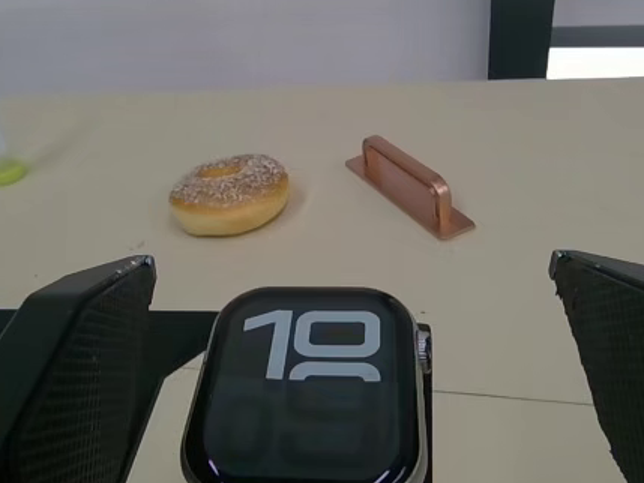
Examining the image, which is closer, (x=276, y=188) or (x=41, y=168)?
(x=276, y=188)

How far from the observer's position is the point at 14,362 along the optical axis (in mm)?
63

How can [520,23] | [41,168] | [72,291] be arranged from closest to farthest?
[72,291]
[41,168]
[520,23]

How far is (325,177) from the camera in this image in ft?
1.60

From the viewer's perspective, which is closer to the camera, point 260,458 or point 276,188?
point 260,458

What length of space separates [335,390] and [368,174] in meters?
0.38

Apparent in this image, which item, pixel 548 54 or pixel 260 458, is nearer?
pixel 260 458

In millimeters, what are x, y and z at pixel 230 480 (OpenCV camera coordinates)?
(-14, 36, 90)

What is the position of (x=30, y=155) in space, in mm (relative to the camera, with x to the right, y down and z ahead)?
(-296, -87, 575)

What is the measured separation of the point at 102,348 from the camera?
0.08m

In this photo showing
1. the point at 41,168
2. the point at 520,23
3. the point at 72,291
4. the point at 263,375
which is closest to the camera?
the point at 72,291

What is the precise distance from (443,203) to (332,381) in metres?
0.32

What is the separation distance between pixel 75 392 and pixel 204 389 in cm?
3.7

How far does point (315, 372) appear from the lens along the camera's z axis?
10.2 cm

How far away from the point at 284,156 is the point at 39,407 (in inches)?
18.57

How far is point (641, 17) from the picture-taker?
2.426 feet

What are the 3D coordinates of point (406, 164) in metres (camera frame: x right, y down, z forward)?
(0.061, -0.057, 0.436)

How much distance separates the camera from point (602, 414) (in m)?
0.09

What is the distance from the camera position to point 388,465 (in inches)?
3.54

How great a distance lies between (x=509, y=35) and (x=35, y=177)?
1.844 feet

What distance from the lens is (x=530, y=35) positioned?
0.71 m

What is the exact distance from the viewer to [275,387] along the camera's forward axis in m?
0.10

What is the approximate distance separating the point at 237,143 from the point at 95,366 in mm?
491
